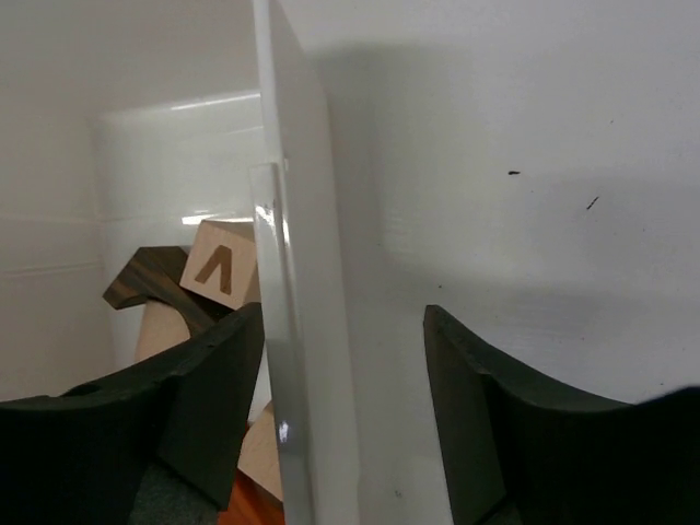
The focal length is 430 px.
[INFO] the surface at column 256, row 457 to the surface at column 119, row 403 straight line (centimetres): 12.5
[INFO] distance from camera to the surface at column 119, row 403 (centimetres): 6.6
[INFO] the surface at column 241, row 152 camera range (centimetres): 20.5
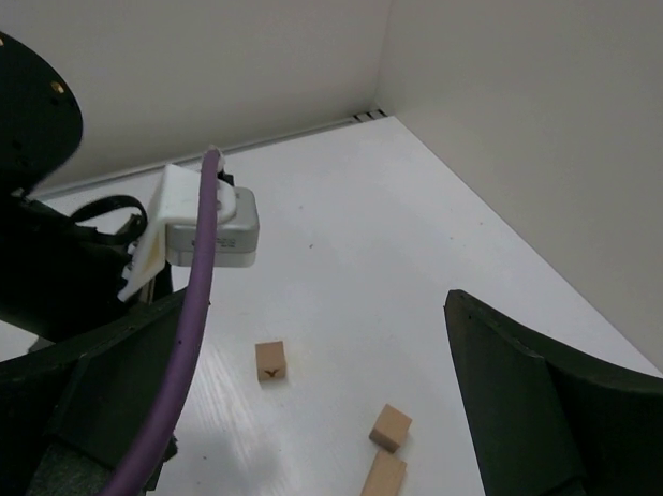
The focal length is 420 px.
[INFO] the surface at column 78, row 418 to the surface at column 299, row 212 straight line (centimetres): 54.9
[INFO] distance from camera to the surface at column 78, row 418 (centimetres): 8.1
[INFO] the surface at column 299, row 212 camera range (centimetres): 62.3
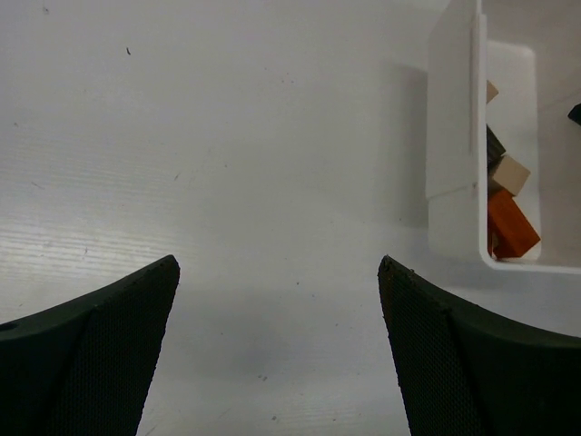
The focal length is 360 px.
[INFO] the surface at column 202, row 361 to the surface at column 408, row 205 straight line (centimetres): 29.2
[INFO] distance from camera to the surface at column 231, row 422 (centimetres): 32.8
[INFO] the surface at column 202, row 361 camera range (centimetres): 32.8
